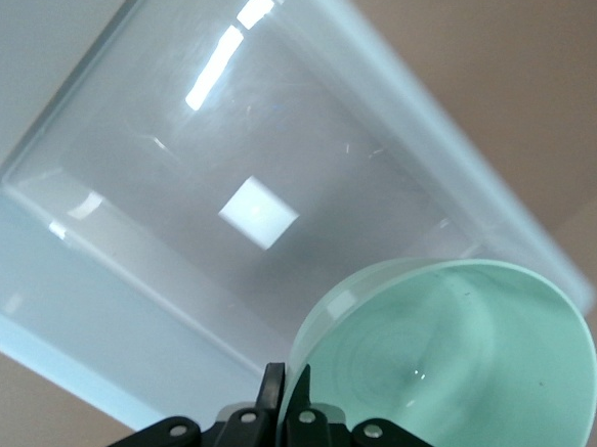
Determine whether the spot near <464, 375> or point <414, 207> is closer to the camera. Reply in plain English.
Checking the spot near <464, 375> against point <414, 207>, the one with less depth is the spot near <464, 375>.
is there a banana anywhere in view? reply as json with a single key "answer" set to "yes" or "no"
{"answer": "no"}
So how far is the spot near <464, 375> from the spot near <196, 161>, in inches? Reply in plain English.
The Euclidean distance from the spot near <464, 375> to the spot near <196, 161> measures 8 in.
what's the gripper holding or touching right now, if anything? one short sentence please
it's gripping the rim of a pale green cup-like container.
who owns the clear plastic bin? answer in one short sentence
i can't tell who owns it from the photo.
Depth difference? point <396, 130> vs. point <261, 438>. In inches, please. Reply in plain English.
Point <396, 130> sits deeper in the scene than point <261, 438>, by 7 in.
